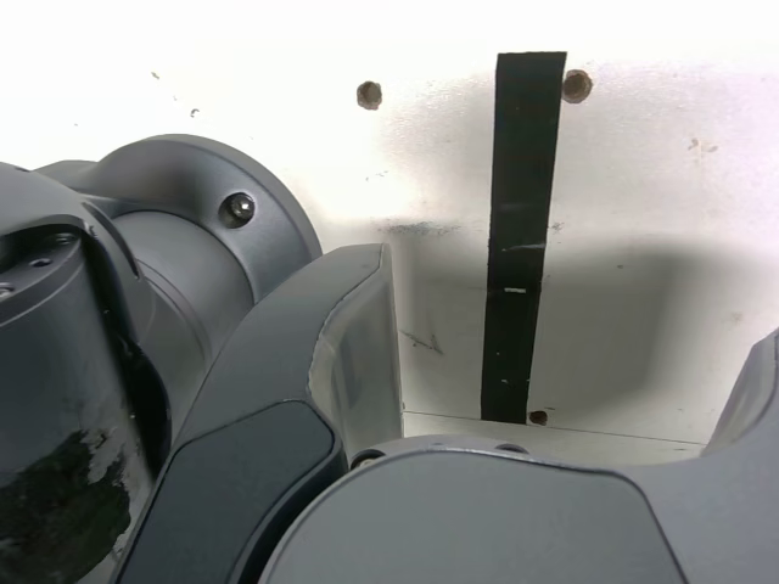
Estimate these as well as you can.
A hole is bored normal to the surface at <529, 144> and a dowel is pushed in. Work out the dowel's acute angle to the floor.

90 deg

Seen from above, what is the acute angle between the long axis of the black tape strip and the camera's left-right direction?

86 deg

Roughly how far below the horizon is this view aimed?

58 deg

